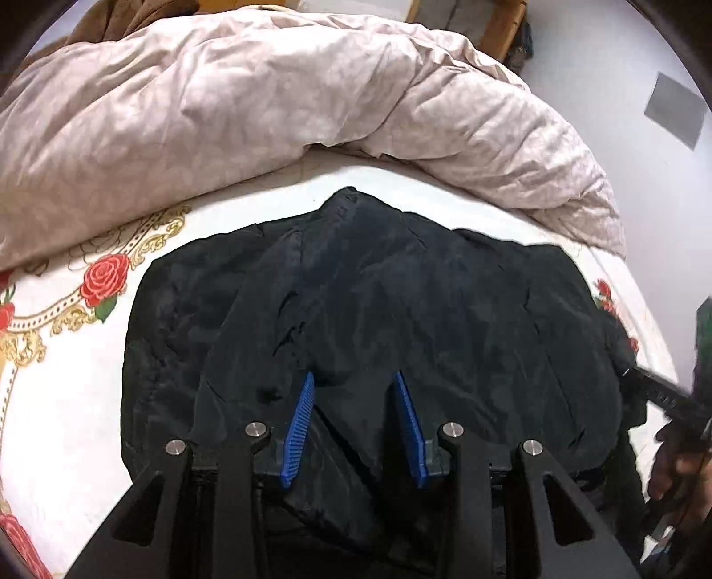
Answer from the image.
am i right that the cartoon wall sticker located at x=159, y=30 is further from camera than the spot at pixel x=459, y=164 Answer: Not in this picture
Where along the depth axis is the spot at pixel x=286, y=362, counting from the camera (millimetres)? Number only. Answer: 126
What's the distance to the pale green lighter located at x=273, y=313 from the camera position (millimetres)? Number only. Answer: Pale green lighter not visible
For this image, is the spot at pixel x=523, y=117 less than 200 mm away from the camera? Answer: No
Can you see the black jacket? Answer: Yes
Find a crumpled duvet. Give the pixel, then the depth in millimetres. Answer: x=267, y=111, 223 mm
